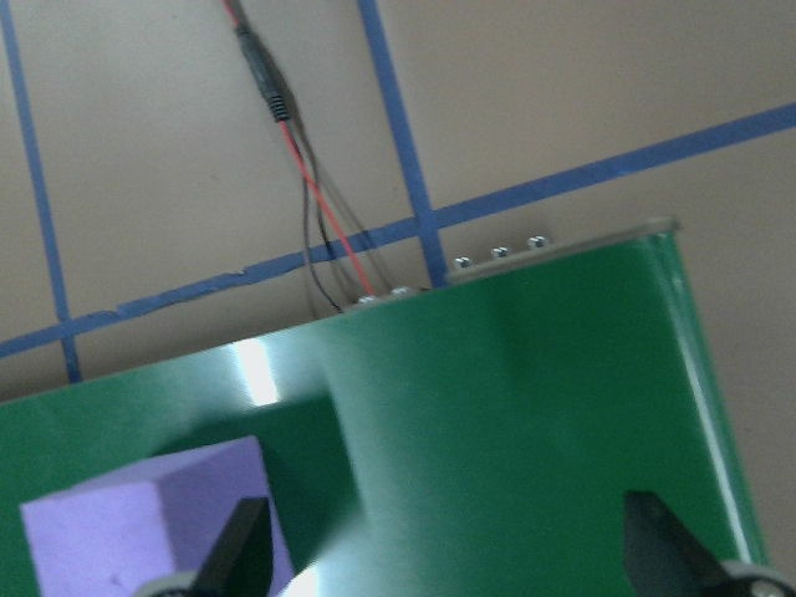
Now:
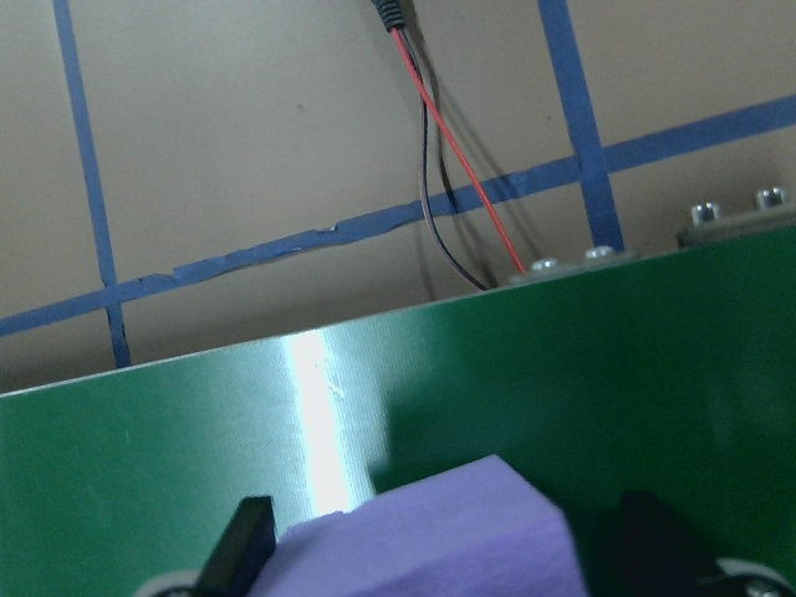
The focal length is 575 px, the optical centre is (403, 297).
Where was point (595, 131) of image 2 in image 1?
[427, 198]
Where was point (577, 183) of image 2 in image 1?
[417, 236]
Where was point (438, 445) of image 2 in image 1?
[300, 430]
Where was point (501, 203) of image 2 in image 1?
[364, 252]
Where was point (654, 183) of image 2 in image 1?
[468, 236]
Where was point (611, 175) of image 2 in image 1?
[439, 231]
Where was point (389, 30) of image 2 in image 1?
[278, 122]
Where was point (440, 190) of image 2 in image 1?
[320, 242]
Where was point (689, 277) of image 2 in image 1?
[449, 309]
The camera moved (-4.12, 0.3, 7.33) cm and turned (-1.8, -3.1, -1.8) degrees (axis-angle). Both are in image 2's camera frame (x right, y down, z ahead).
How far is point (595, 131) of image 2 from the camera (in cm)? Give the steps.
Same point in image 1: (427, 198)
Lens distortion: small
With the camera's turn undone = (427, 198) rotated by (1.8, 3.1, 1.8) degrees = (462, 180)
Parallax in x = 462 - 595 = -133 px
Pixels from centre = 462 - 403 = 59 px
Depth = (focal length * move right - pixels from centre * move ahead) / parallax = (575 * (-4.12) - 59 * 7.33) / (-133) = (-2369 - 432.47) / (-133) = -2801.47 / (-133) = 21.1 cm
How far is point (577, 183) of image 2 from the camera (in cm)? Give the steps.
Same point in image 1: (417, 236)
Lens distortion: small
With the camera's turn undone = (417, 236) rotated by (1.8, 3.1, 1.8) degrees = (451, 218)
Parallax in x = 451 - 577 = -126 px
Pixels from centre = 451 - 403 = 48 px
Depth = (focal length * move right - pixels from centre * move ahead) / parallax = (575 * (-4.12) - 48 * 7.33) / (-126) = (-2369 - 351.84) / (-126) = -2720.84 / (-126) = 21.6 cm
